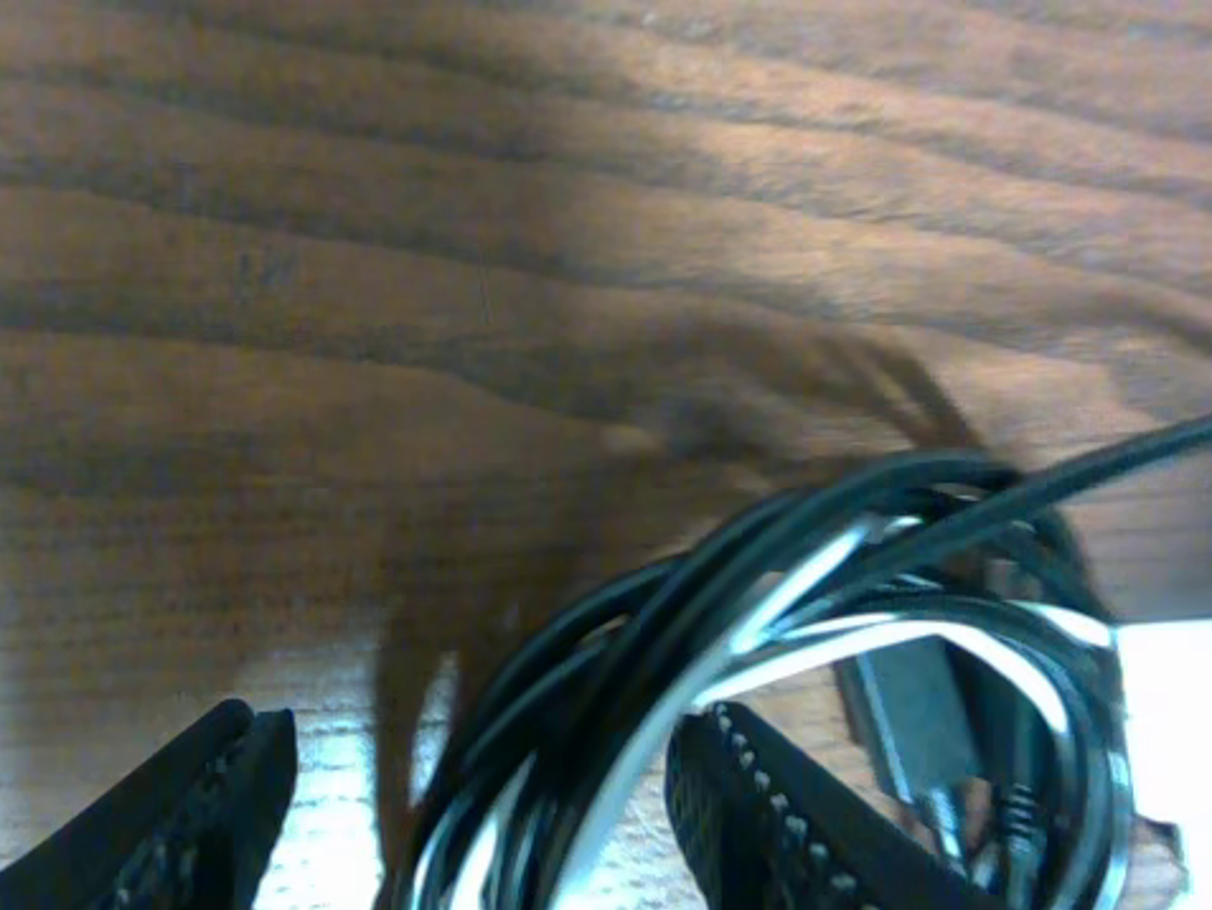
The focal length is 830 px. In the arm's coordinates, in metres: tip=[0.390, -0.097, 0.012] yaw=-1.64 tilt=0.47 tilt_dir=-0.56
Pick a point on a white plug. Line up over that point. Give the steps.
White plug: at (1198, 728)
Spot straight below the gripper: (450, 706)
Error right in the picture ≈ 0.088 m
Error up in the picture ≈ 0.001 m
Picture right, in the arm's axes = (cos(yaw), sin(yaw)) = (cos(-1.64), sin(-1.64)) = (-0.069, -0.998)
Picture up, in the arm's axes = (-sin(yaw), cos(yaw)) = (0.998, -0.069)
Move = error right × picture right + error up × picture up = 0.088 × (-0.069, -0.998) + 0.001 × (0.998, -0.069) = (-0.005, -0.088) m
New position = tip + move = (0.390, -0.097) + (-0.005, -0.088) = (0.385, -0.185) m
Length of the move = √((-0.005)² + (-0.088)²) = 0.088 m
Already lined up (within 0.02 m)? 0.088 ≥ 0.02, so no
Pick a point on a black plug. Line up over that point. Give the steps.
Black plug: at (903, 700)
Spot straight below the gripper: (450, 706)
Error right in the picture ≈ 0.065 m
Error up in the picture ≈ -0.001 m
Picture right, in the arm's axes = (cos(yaw), sin(yaw)) = (cos(-1.64), sin(-1.64)) = (-0.069, -0.998)
Picture up, in the arm's axes = (-sin(yaw), cos(yaw)) = (0.998, -0.069)
Move = error right × picture right + error up × picture up = 0.065 × (-0.069, -0.998) + (-0.001) × (0.998, -0.069) = (-0.005, -0.065) m
New position = tip + move = (0.390, -0.097) + (-0.005, -0.065) = (0.385, -0.162) m
Length of the move = √((-0.005)² + (-0.065)²) = 0.065 m
Already lined up (within 0.02 m)? 0.065 ≥ 0.02, so no
